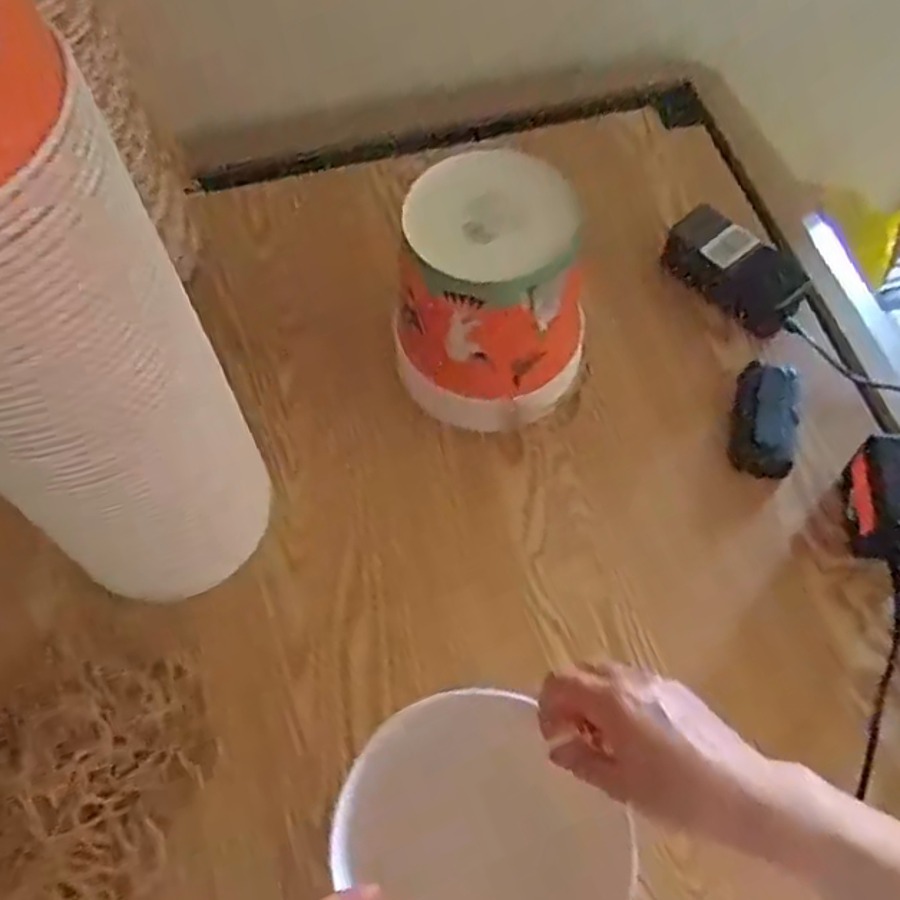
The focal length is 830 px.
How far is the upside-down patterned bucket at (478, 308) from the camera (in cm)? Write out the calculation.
Opposite edges: (488, 148), (488, 433)
Real size ~ 23.1 cm
Size in pixels = 433 - 148 = 285 px
Distance = focal length * real size / size in pixels = 830 * 23.1 / 285 = 67.3 cm
